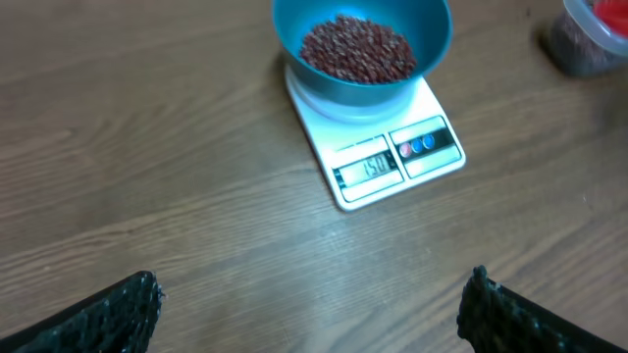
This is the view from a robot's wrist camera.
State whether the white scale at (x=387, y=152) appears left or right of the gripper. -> right
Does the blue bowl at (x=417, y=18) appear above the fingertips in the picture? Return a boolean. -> True
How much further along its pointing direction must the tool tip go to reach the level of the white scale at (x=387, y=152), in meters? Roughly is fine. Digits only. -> 0.25
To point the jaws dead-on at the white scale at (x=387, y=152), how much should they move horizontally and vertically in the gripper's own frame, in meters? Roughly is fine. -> right by 0.08, down by 0.05
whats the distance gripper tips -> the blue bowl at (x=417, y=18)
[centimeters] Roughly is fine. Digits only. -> 34
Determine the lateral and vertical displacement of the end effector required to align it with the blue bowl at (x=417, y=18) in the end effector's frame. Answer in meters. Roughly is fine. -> right by 0.11, up by 0.08
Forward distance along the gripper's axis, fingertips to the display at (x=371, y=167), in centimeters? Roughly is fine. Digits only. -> 23
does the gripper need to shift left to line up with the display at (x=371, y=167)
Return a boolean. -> False
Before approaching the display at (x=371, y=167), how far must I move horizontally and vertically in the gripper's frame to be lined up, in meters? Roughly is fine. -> right by 0.06, down by 0.07
